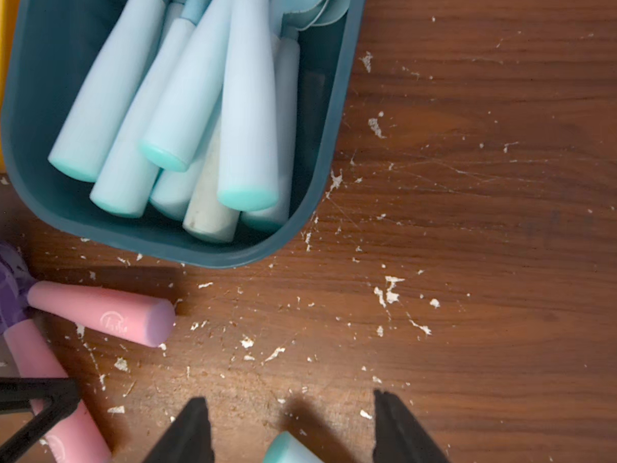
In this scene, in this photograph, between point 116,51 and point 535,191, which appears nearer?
point 116,51

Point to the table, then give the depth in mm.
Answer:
(517, 285), 215 mm

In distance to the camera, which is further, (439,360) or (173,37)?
(439,360)

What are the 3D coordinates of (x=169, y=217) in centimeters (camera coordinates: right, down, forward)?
(-8.0, -0.7, 18.9)

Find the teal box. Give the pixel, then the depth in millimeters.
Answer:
[60, 72], 179 millimeters

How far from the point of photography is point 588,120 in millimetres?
217

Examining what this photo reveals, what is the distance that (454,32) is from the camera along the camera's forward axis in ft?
0.732

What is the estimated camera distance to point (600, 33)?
21.9 cm

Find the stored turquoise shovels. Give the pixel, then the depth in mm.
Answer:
(199, 72), 170 mm

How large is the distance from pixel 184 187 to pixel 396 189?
0.128 m

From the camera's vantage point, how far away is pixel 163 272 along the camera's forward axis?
0.746 ft

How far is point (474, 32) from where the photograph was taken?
223 millimetres

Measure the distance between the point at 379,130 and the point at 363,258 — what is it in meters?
0.076

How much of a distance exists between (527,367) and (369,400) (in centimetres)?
9.0

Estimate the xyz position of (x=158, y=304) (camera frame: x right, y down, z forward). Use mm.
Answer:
(-95, 43, 209)

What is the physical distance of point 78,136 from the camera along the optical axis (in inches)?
6.50

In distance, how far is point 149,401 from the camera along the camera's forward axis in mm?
220

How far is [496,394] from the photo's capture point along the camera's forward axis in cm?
21.2

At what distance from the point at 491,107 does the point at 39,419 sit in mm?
321
